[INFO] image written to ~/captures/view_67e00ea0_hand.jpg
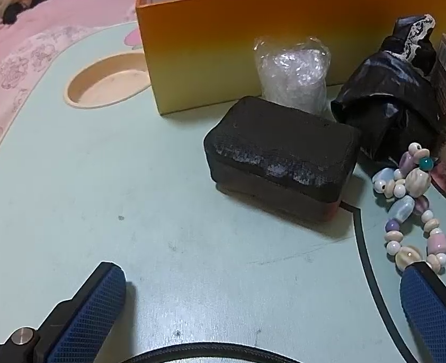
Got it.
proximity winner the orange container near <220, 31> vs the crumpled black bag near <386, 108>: the crumpled black bag
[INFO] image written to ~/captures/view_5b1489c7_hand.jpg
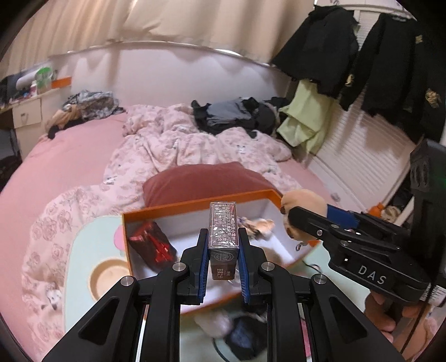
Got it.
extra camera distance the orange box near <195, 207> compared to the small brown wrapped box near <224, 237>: 12 centimetres
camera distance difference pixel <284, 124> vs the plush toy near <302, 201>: 94 centimetres
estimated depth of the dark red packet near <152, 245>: 17 centimetres
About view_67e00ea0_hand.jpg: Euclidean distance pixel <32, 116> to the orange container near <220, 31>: 15 centimetres
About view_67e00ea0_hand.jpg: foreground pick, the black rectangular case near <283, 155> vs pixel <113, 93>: the black rectangular case near <283, 155>
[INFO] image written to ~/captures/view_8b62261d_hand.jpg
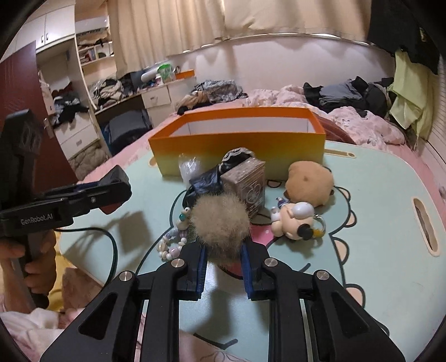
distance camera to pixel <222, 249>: 10 centimetres
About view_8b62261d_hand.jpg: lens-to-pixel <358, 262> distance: 10 centimetres
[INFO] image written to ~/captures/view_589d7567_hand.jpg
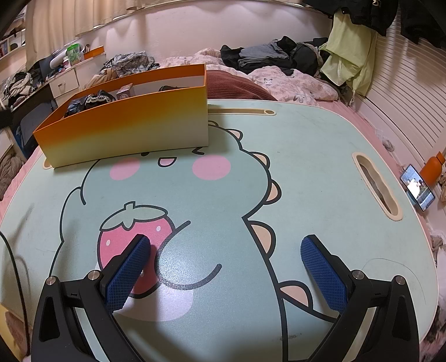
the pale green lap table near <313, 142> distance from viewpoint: 20 centimetres
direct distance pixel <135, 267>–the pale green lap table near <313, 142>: 22 centimetres
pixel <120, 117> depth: 14 centimetres
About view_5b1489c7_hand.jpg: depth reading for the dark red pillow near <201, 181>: 34 centimetres
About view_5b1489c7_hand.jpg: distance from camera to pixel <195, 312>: 12 centimetres
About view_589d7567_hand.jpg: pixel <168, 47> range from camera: 104 centimetres
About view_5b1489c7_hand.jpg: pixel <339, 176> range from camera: 86 centimetres
